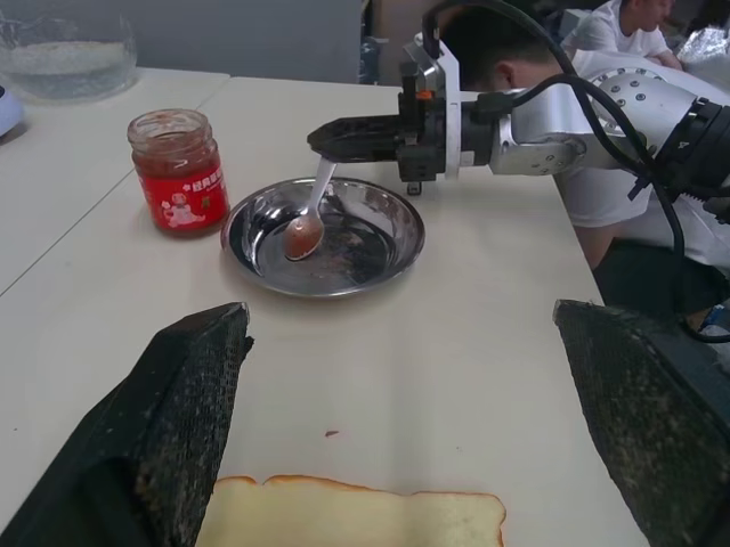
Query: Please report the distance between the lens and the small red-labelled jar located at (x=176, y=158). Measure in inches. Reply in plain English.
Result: From the viewpoint of this photo, the small red-labelled jar located at (x=176, y=158) is 12 inches away.
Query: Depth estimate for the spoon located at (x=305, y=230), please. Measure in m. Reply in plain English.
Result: The z-distance from the camera to the spoon located at (x=305, y=230) is 0.33 metres.
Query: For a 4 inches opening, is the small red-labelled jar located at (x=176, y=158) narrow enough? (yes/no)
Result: yes
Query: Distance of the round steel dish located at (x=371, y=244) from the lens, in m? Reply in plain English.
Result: The distance between the lens and the round steel dish located at (x=371, y=244) is 0.33 metres.
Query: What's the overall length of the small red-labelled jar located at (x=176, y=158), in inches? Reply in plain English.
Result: The physical length of the small red-labelled jar located at (x=176, y=158) comes to roughly 4 inches.
